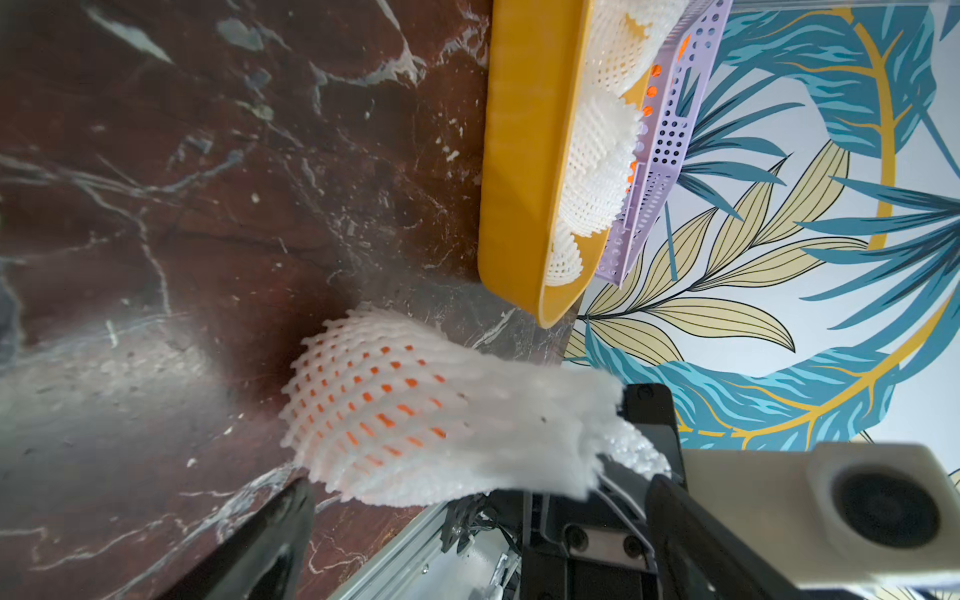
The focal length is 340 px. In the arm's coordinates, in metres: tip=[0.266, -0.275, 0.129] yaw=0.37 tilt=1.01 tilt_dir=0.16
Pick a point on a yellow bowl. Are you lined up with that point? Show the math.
Yellow bowl: at (538, 36)
Going straight down, the gripper lands at: (259, 336)
Error right in the picture ≈ 0.163 m
Error up in the picture ≈ 0.093 m
Picture right, in the arm's axes = (cos(yaw), sin(yaw)) = (cos(0.37), sin(0.37)) = (0.932, 0.362)
Picture up, in the arm's axes = (-sin(yaw), cos(yaw)) = (-0.362, 0.932)
Move = error right * picture right + error up * picture up = 0.163 * (0.932, 0.362) + 0.093 * (-0.362, 0.932) = (0.118, 0.146) m
New position = tip + move = (0.266, -0.275) + (0.118, 0.146) = (0.384, -0.129) m
Distance to move = sqrt(0.118^2 + 0.146^2) = 0.188 m
Lined up (within 0.02 m)? 0.188 >= 0.02, so no
